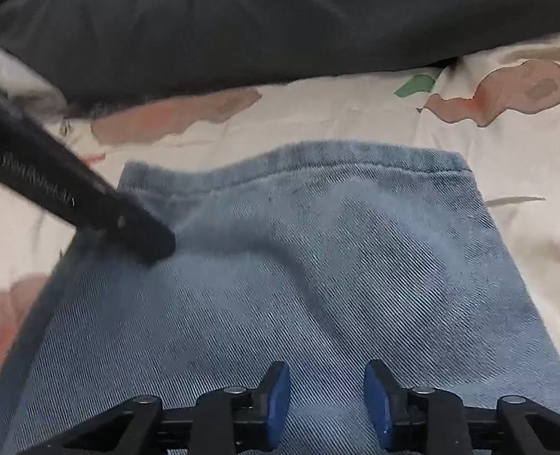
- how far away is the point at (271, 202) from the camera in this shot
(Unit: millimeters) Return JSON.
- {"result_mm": 188}
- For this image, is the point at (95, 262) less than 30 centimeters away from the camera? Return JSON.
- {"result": true}
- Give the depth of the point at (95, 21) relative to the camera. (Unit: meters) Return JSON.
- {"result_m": 0.429}
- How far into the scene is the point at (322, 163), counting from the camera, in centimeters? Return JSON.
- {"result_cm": 19.8}
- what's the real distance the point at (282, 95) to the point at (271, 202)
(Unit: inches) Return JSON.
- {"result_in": 9.9}
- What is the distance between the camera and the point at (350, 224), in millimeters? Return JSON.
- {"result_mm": 176}
